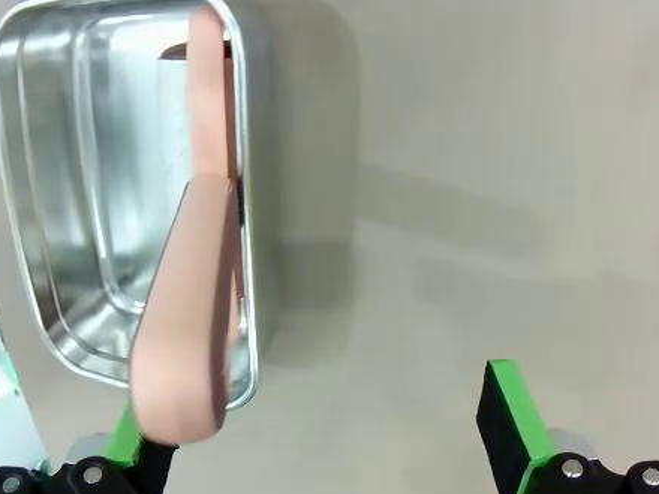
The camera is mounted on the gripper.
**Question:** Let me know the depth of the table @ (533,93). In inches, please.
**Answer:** approximately 8.0in

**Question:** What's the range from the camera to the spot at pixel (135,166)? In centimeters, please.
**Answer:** approximately 26.7cm

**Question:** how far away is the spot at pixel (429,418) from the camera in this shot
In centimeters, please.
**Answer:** approximately 28.2cm

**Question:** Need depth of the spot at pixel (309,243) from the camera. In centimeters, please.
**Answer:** approximately 25.7cm

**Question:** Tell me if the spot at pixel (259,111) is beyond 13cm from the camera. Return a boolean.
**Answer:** true

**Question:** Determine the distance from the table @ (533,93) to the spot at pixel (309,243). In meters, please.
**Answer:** approximately 0.122m

